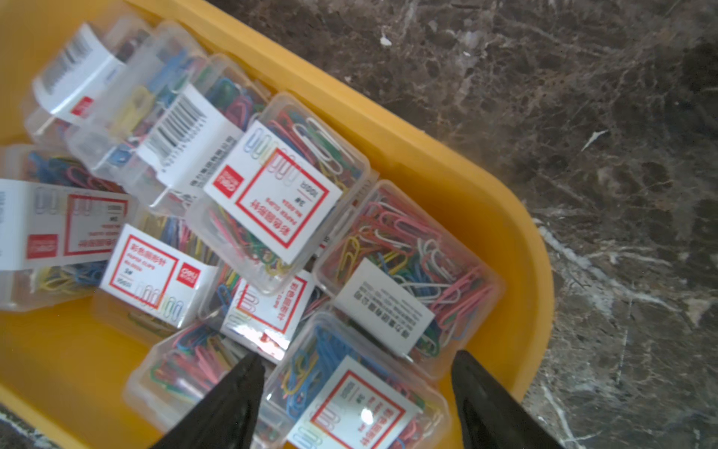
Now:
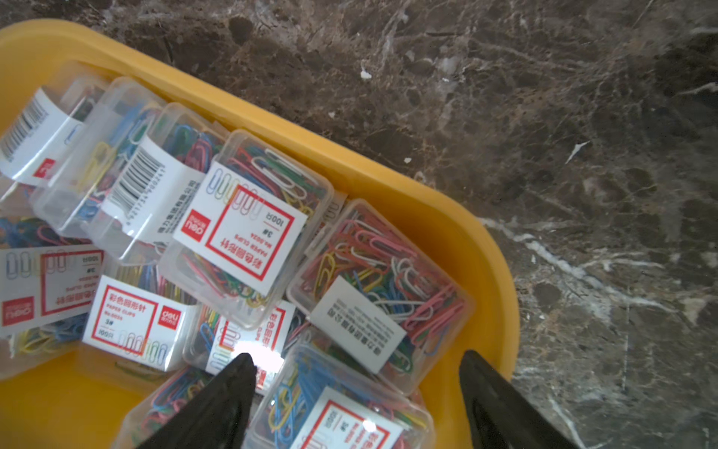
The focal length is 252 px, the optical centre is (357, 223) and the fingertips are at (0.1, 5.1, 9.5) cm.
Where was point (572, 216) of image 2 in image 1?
[582, 205]
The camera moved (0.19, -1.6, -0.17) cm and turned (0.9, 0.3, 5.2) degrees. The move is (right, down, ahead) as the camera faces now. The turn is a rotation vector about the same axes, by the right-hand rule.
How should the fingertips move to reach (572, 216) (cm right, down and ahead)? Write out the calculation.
In image 1: (582, 205)
Lens distortion: small
Corrected for the turn = (582, 205) rotated by (-0.9, -0.3, -5.2) degrees = (577, 189)
Shift in y = 189 − 216 = -27 px
Pixels from centre = 189 − 223 = -34 px
Depth = (focal length × move down − pixels from centre × move ahead) / shift = (252 × (-1.6) − (-34) × (-0.17)) / (-27) = (-403.2 − 5.78) / (-27) = -408.98 / (-27) = 15.1 cm
Right of the camera = (x − centre x) × depth / focal length = (572 − 357) × 15.1 / 252 = 12.9 cm
Down from the camera = (y − centre y) × depth / focal length = (216 − 223) × 15.1 / 252 = -0.4 cm
Offset = (right, down, depth) − fingertips = (12.9, -0.4, 15.1) − (0.1, 5.1, 9.5) = (12.8, -5.5, 5.6) cm
Would the fingertips close on that exact spot? no
